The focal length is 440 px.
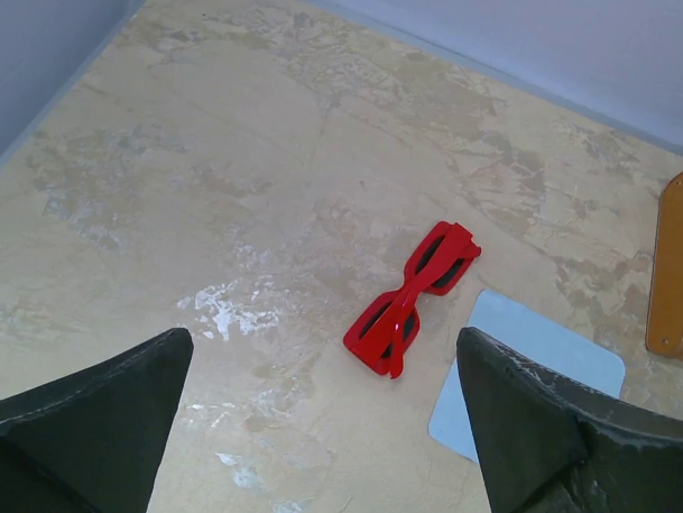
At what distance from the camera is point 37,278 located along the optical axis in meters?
0.335

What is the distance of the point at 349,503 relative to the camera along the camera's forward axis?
302mm

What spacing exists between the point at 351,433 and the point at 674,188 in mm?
394

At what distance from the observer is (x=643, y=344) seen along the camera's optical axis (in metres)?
0.375

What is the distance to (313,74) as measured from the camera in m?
0.444

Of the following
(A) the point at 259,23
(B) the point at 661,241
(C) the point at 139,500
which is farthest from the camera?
(A) the point at 259,23

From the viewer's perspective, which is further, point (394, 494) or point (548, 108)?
point (548, 108)

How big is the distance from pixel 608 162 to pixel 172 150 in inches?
17.05

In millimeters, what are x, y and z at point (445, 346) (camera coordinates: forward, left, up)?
(354, -85, -73)

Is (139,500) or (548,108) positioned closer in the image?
(139,500)

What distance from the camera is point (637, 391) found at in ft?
1.176

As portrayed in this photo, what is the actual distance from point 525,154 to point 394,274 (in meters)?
0.196

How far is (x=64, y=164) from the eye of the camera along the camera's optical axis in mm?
374

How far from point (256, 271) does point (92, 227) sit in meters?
0.138

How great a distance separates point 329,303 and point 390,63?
0.272 meters

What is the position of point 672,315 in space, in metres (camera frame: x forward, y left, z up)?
(0.361, -0.280, -0.050)

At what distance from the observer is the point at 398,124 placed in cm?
43.3

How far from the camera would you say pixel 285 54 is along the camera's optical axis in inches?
17.72

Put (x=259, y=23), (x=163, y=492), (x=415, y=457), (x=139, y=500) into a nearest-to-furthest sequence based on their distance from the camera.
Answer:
1. (x=139, y=500)
2. (x=163, y=492)
3. (x=415, y=457)
4. (x=259, y=23)

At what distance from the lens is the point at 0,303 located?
0.325 m

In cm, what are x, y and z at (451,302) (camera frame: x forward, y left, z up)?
(36.9, -9.3, -3.9)

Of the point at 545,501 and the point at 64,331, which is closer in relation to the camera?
the point at 545,501

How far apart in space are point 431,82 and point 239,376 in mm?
348
